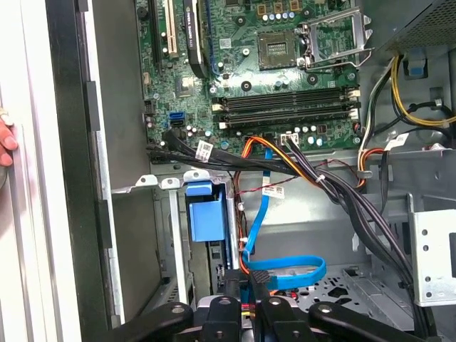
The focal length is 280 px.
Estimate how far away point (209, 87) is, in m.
0.327
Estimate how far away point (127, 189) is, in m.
0.195
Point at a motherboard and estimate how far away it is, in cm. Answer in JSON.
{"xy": [231, 75], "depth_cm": 32.5}
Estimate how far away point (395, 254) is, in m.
0.217
